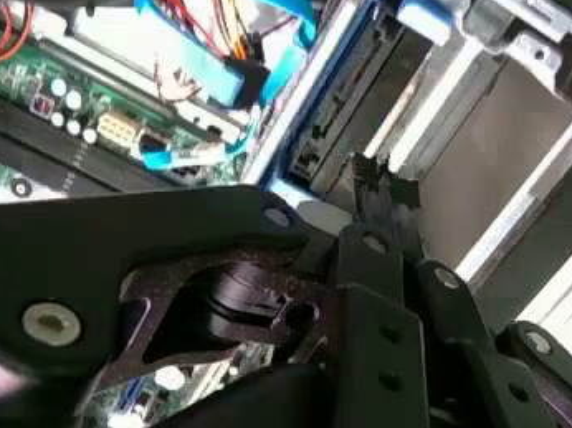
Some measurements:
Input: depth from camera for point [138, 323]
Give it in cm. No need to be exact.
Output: 10 cm
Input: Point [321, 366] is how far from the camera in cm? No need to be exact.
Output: 9 cm
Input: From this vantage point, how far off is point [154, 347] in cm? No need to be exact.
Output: 11 cm
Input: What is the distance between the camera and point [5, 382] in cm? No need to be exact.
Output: 7 cm
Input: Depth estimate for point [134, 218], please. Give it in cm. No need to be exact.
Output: 9 cm
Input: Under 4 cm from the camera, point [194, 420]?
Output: no
